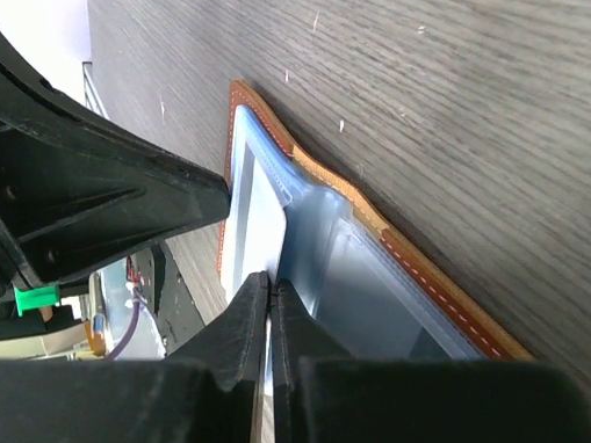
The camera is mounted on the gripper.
Query: How far from the camera would you say the credit card at pixel (x=258, y=215) is, in cm? Just the number.
Result: 15.6
Query: Find the real distance, not the image one, between the card holder at pixel (x=426, y=274) and the credit card at pixel (x=258, y=215). (Unit: cm) Just the number.
Result: 6.9
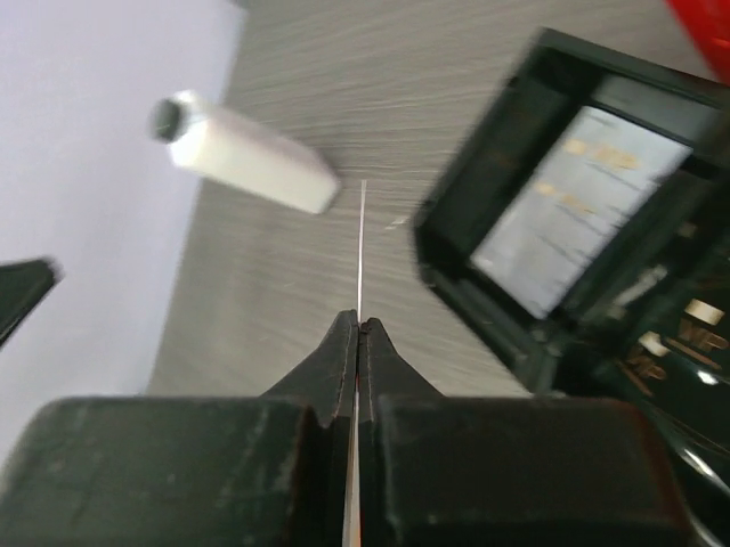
Query: How far from the camera would you say the credit card at pixel (x=362, y=251) is, in cm? Just the number.
Result: 43.4
Query: Find the real distance, not the image one, between the credit card at pixel (x=362, y=251) and the point at (x=32, y=65). (Unit: cm) Just the number.
Result: 52.5
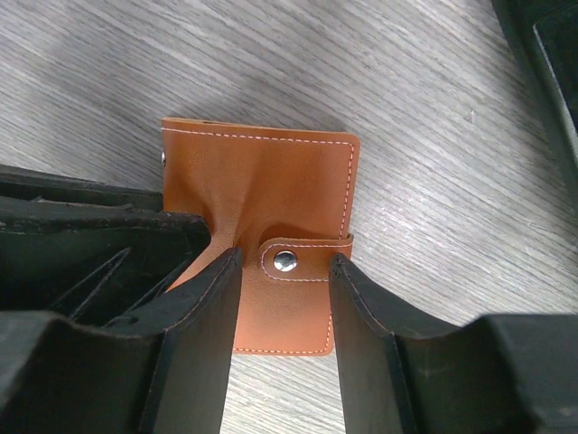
Query: How far from the camera would you say the point at (x=123, y=56) is, in cm? Just the number.
Result: 14.0
Query: Find the real distance, not the image one, between the point at (x=39, y=144) and the holder at pixel (x=261, y=172). (Unit: cm) Just the number.
Result: 10.0
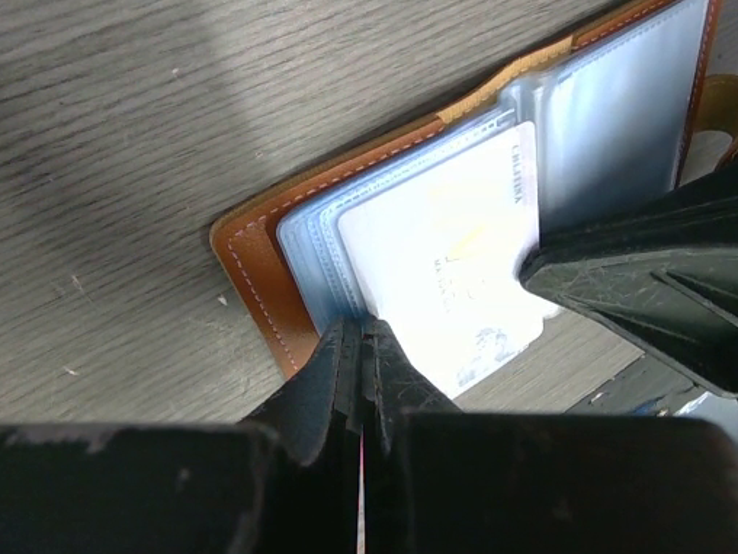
Query: How far from the camera would you say the whitish credit card at pixel (x=449, y=246) is, in cm? Just the number.
Result: 14.8
Query: Find the real distance, not the image one, between the whitish credit card at pixel (x=449, y=246) and the point at (x=379, y=149). (Unit: cm) Just the number.
Result: 3.5
